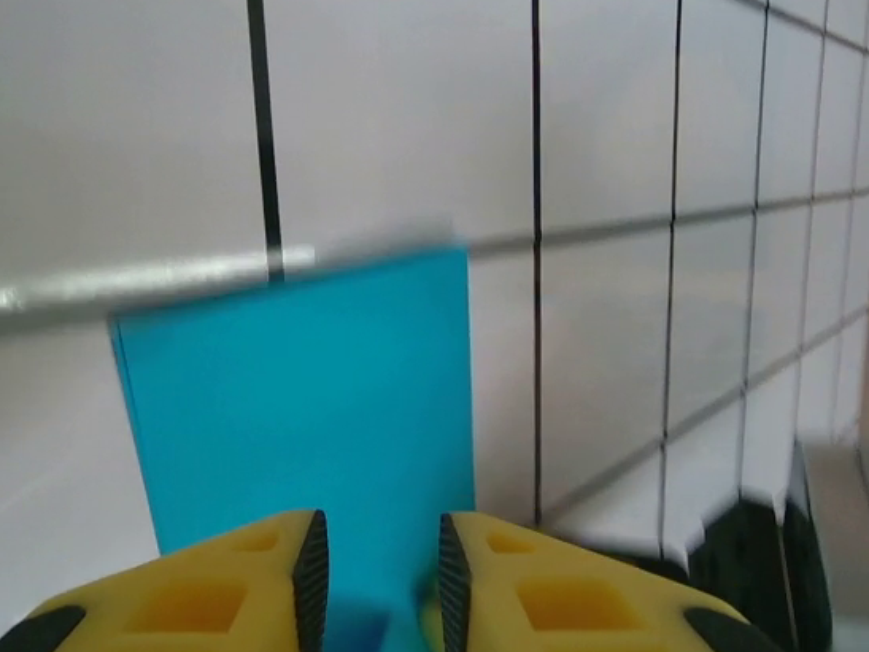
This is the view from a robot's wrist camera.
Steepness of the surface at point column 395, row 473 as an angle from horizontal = 0 deg
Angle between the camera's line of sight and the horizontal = 43 deg
